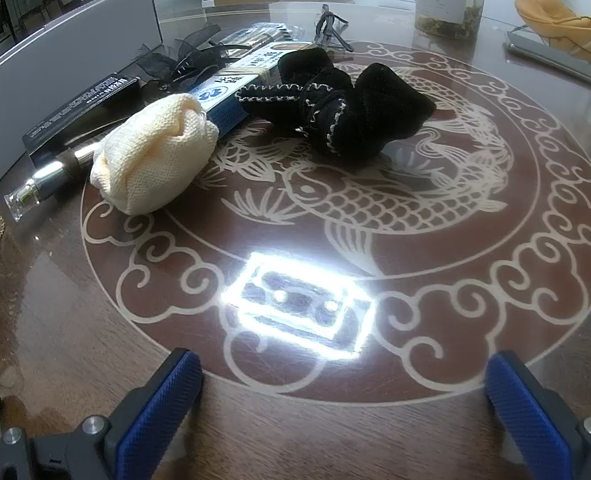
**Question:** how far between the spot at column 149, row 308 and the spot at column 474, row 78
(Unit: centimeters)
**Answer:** 29.3 centimetres.

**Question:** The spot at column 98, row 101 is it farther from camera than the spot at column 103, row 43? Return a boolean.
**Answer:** False

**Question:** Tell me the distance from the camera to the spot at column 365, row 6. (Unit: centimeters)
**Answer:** 41.5 centimetres.

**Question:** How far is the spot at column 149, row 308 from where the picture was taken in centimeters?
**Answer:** 13.3 centimetres.

